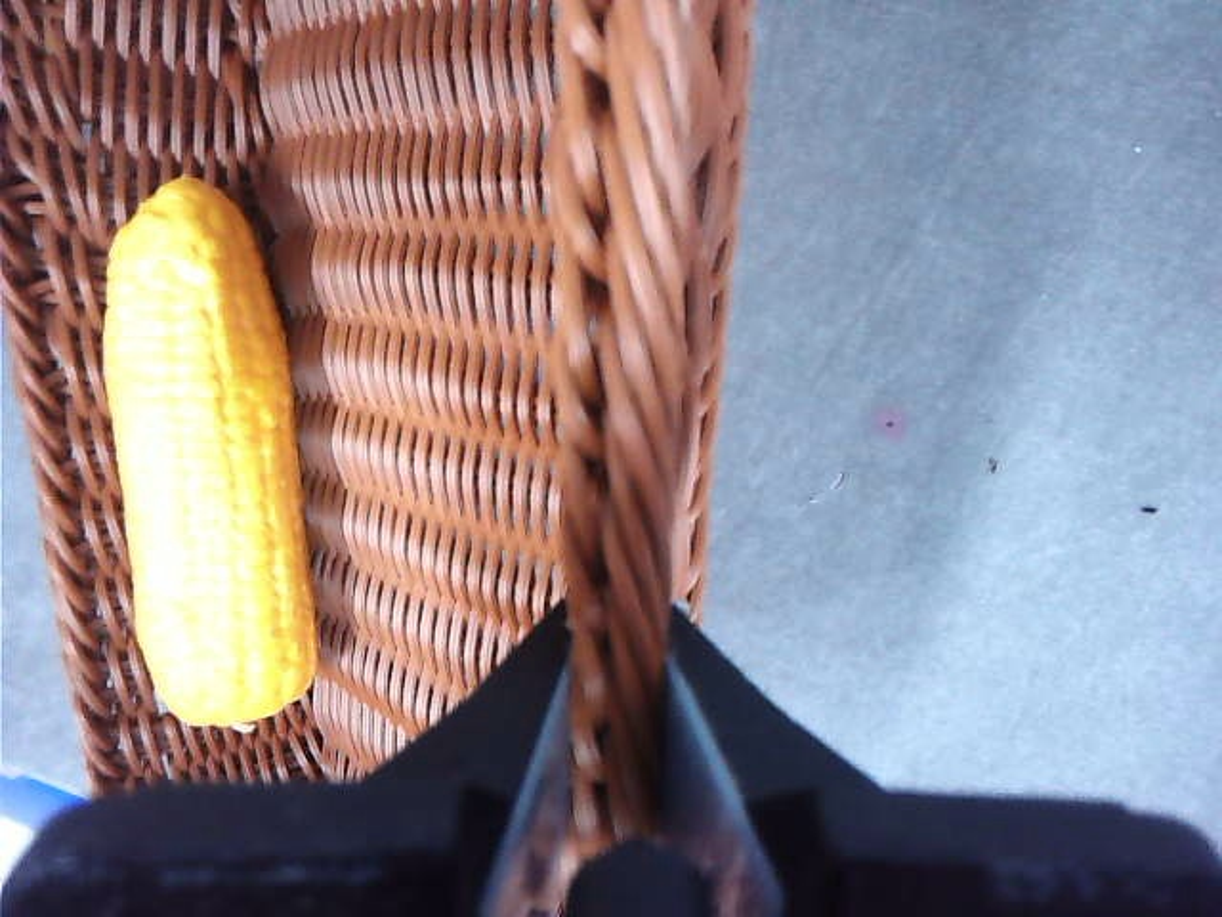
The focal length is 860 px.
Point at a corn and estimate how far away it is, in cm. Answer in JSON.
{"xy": [209, 447], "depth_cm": 21.2}
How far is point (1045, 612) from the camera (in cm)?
30.9
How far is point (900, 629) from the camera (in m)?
0.316
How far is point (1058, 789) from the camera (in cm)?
31.6
